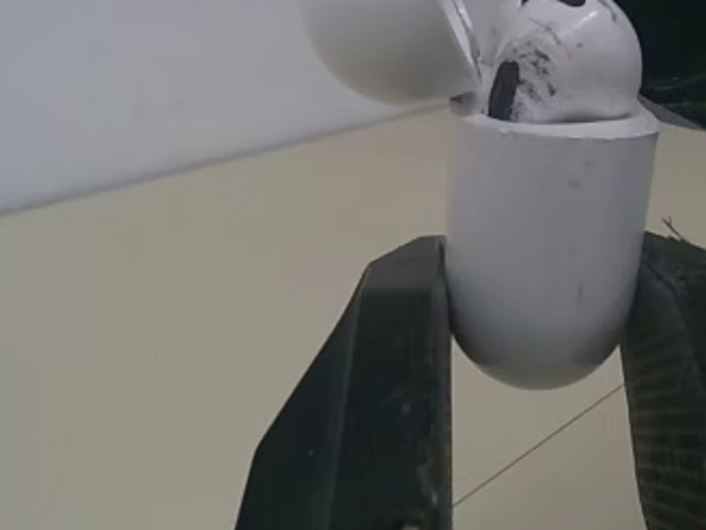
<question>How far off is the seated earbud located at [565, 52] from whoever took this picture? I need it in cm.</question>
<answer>The depth is 7.6 centimeters.</answer>
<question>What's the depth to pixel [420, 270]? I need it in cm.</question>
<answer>Looks like 8.5 centimeters.</answer>
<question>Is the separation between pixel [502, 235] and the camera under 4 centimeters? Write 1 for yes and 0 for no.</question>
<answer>0</answer>
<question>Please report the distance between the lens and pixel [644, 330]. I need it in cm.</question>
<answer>It's roughly 8.1 centimeters from the lens.</answer>
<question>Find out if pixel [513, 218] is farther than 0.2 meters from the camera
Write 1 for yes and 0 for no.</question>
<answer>0</answer>
